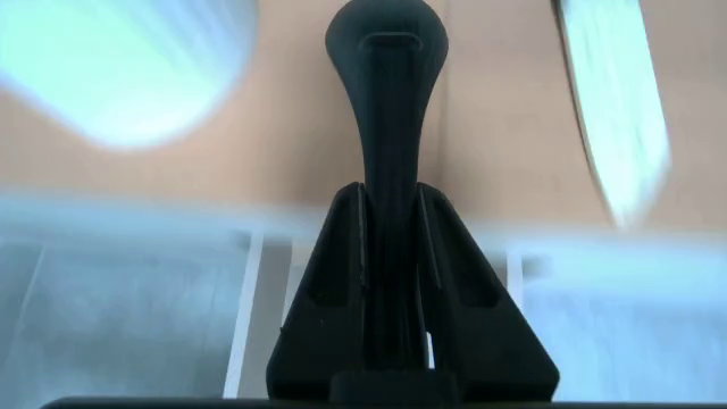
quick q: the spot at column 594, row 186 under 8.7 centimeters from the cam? no
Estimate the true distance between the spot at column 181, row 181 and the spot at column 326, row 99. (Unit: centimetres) 10.5
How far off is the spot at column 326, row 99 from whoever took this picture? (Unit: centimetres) 24.2
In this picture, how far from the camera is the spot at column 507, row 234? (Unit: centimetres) 20.2
